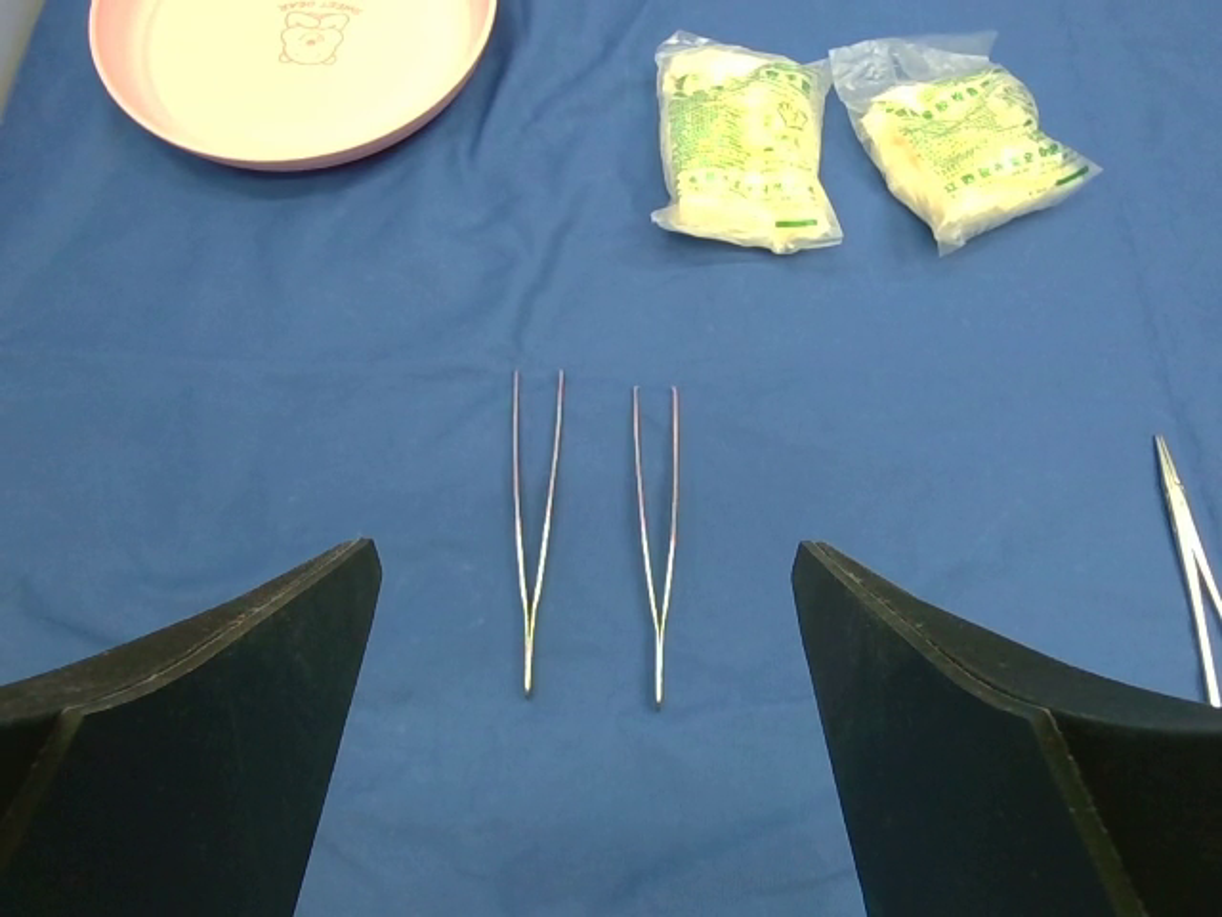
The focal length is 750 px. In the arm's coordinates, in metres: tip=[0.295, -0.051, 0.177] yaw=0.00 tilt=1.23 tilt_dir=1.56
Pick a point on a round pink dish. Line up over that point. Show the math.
Round pink dish: pixel (252, 85)
Spot straight below the gripper: (596, 653)
Offset right in the picture ~ -0.180 m
Offset up in the picture ~ 0.290 m
Picture right, in the arm's axes = (cos(yaw), sin(yaw)) = (cos(0.00), sin(0.00)) = (1.000, 0.000)
Picture up, in the arm's axes = (-sin(yaw), cos(yaw)) = (0.000, 1.000)
Move = offset right * picture right + offset up * picture up = -0.180 * (1.000, 0.000) + 0.290 * (0.000, 1.000) = (-0.180, 0.290) m
Target = tip + move = (0.295, -0.051) + (-0.180, 0.290) = (0.115, 0.239) m
Length of the move = sqrt((-0.180)**2 + 0.290**2) = 0.341 m
Lined up before the move (within 0.02 m)? 0.341 >= 0.02, so no
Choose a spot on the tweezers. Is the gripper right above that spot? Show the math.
Tweezers: pixel (1190, 543)
Spot straight below the gripper: (596, 653)
Offset right in the picture ~ 0.248 m
Offset up in the picture ~ 0.042 m
Picture right, in the arm's axes = (cos(yaw), sin(yaw)) = (cos(0.00), sin(0.00)) = (1.000, 0.000)
Picture up, in the arm's axes = (-sin(yaw), cos(yaw)) = (0.000, 1.000)
Move = offset right * picture right + offset up * picture up = 0.248 * (1.000, 0.000) + 0.042 * (0.000, 1.000) = (0.248, 0.042) m
Target = tip + move = (0.295, -0.051) + (0.248, 0.042) = (0.543, -0.009) m
Length of the move = sqrt(0.248**2 + 0.042**2) = 0.252 m
Lined up (within 0.02 m)? 0.252 >= 0.02, so no
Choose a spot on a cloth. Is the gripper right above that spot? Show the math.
Cloth: pixel (256, 367)
Spot straight below the gripper: (596, 653)
Offset right in the picture ~ -0.152 m
Offset up in the picture ~ 0.125 m
Picture right, in the arm's axes = (cos(yaw), sin(yaw)) = (cos(0.00), sin(0.00)) = (1.000, 0.000)
Picture up, in the arm's axes = (-sin(yaw), cos(yaw)) = (0.000, 1.000)
Move = offset right * picture right + offset up * picture up = -0.152 * (1.000, 0.000) + 0.125 * (0.000, 1.000) = (-0.152, 0.125) m
Target = tip + move = (0.295, -0.051) + (-0.152, 0.125) = (0.143, 0.074) m
Length of the move = sqrt((-0.152)**2 + 0.125**2) = 0.197 m
Lined up (within 0.02 m)? 0.197 >= 0.02, so no
